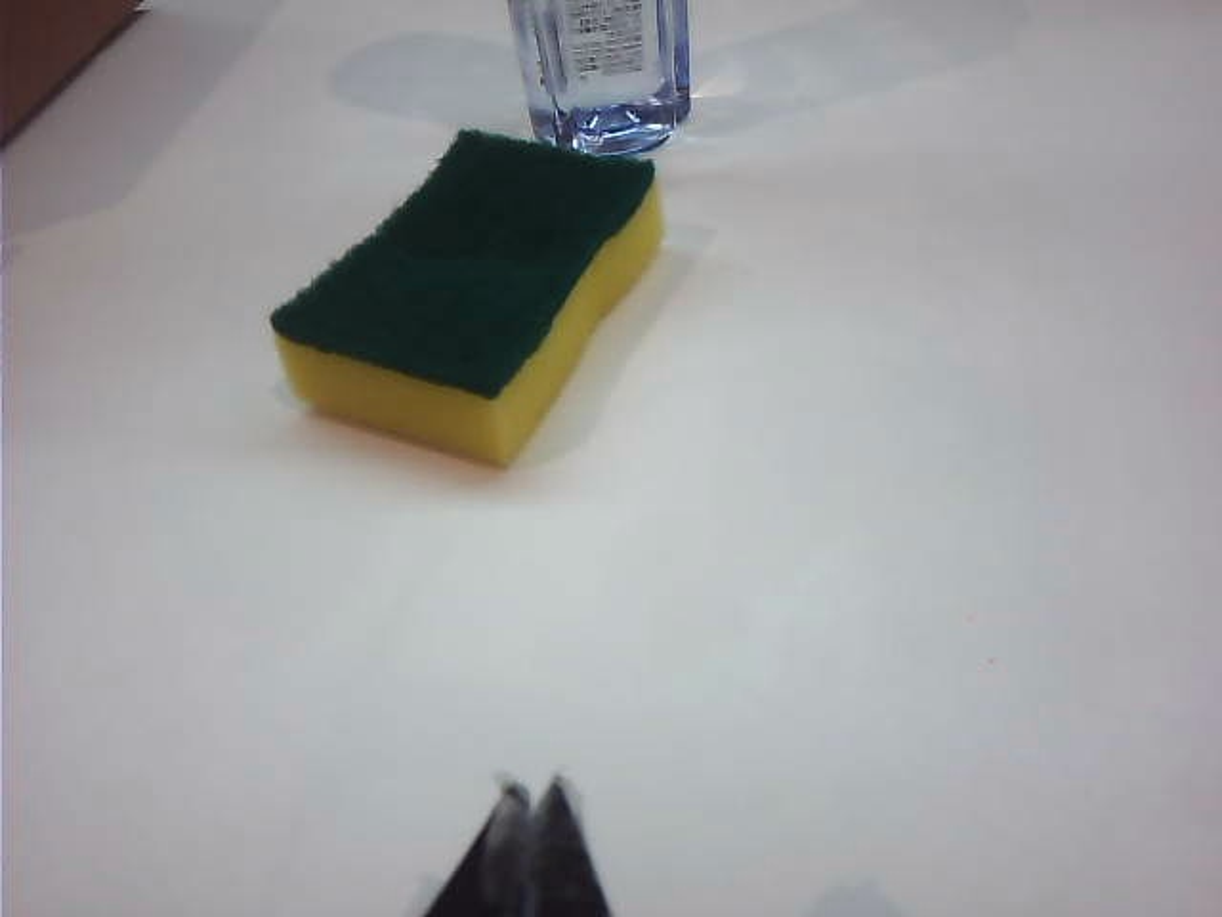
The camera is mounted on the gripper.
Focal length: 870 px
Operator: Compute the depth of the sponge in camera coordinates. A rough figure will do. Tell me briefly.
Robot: Estimated at 235 millimeters.
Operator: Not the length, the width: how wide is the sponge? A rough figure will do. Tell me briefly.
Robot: Looks like 71 millimeters.
